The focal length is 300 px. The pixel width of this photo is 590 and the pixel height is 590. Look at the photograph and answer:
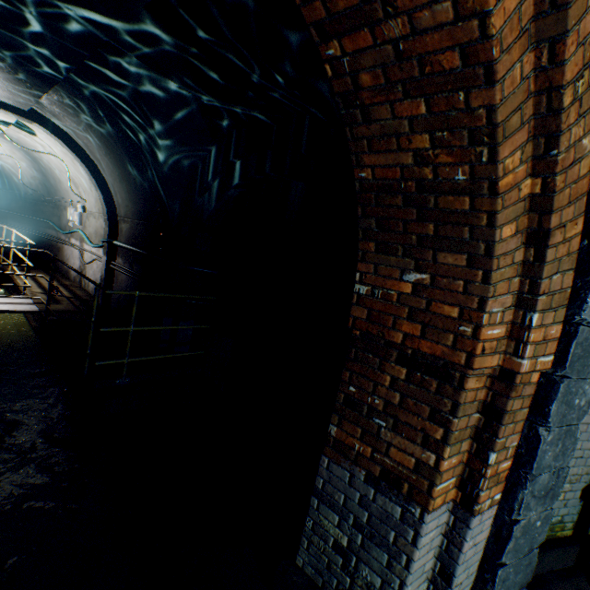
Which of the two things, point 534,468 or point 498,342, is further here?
point 534,468

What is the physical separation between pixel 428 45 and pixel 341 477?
106 inches

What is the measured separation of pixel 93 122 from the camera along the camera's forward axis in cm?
496

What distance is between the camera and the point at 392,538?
2059 millimetres

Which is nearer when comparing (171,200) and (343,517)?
(343,517)

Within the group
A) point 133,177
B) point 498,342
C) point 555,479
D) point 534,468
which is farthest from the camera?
point 133,177

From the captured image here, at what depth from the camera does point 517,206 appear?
160 centimetres

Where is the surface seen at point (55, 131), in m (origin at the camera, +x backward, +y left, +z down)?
(-5.86, 4.75, -3.25)

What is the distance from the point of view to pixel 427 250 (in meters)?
1.83

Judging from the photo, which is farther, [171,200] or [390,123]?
[171,200]

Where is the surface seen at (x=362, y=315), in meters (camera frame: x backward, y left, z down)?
(-2.22, -0.51, 0.16)

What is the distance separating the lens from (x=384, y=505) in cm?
210

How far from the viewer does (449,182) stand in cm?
158

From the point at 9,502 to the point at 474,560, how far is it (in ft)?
14.4

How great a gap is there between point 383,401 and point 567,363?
4.26ft

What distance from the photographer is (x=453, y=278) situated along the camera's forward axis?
179cm

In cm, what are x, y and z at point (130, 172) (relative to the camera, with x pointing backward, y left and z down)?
(-563, 314, -233)

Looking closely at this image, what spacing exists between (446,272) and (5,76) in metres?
6.27

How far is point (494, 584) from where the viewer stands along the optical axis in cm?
227

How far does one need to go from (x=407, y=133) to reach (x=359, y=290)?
3.50 feet

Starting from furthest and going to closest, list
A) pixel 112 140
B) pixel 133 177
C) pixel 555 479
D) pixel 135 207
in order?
pixel 135 207
pixel 133 177
pixel 112 140
pixel 555 479

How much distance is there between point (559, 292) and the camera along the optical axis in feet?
6.04

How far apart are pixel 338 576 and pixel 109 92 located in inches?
231
